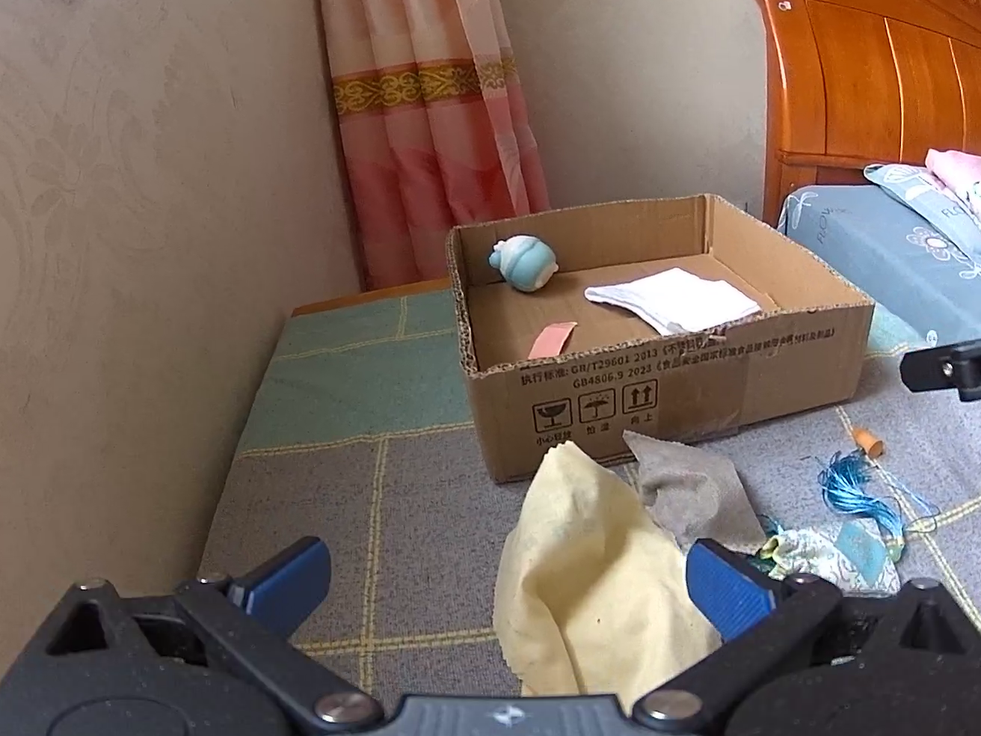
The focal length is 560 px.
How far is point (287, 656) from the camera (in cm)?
7.1
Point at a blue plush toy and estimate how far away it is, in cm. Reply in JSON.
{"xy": [524, 261], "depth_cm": 44.7}
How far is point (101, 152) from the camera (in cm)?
23.6
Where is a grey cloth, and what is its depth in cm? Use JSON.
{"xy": [691, 491], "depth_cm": 25.4}
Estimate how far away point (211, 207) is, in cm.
38.6
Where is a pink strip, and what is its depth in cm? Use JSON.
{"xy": [561, 328], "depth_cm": 40.3}
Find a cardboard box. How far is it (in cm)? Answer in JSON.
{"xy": [786, 359], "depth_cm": 29.5}
